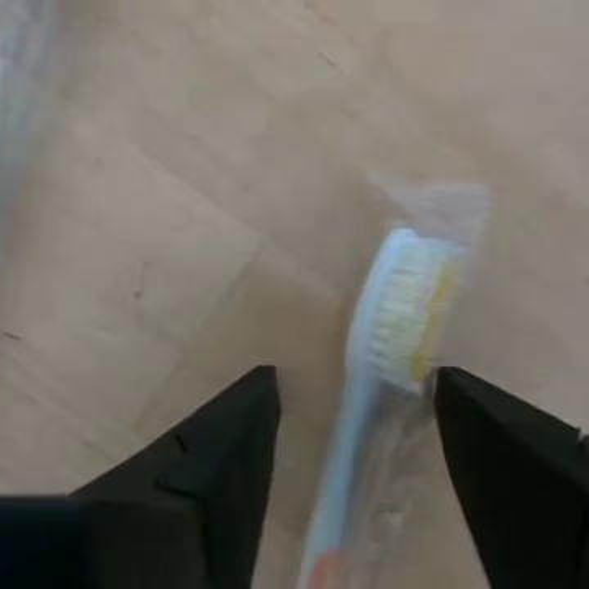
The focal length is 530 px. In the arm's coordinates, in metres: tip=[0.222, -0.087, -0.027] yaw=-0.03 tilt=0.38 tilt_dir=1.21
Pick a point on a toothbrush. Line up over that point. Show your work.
Toothbrush: at (386, 368)
Going straight down, the gripper lands at: (353, 387)
Error right in the picture ≈ 0.003 m
Error up in the picture ≈ 0.005 m
Picture right, in the arm's axes = (cos(yaw), sin(yaw)) = (cos(-0.03), sin(-0.03)) = (1.000, -0.030)
Picture up, in the arm's axes = (-sin(yaw), cos(yaw)) = (0.030, 1.000)
Move = error right × picture right + error up × picture up = 0.003 × (1.000, -0.030) + 0.005 × (0.030, 1.000) = (0.003, 0.005) m
Target = tip + move = (0.222, -0.087) + (0.003, 0.005) = (0.225, -0.082) m
Length of the move = √(0.003² + 0.005²) = 0.006 m
Lined up before the move (within 0.02 m)? 0.006 < 0.02, so yes
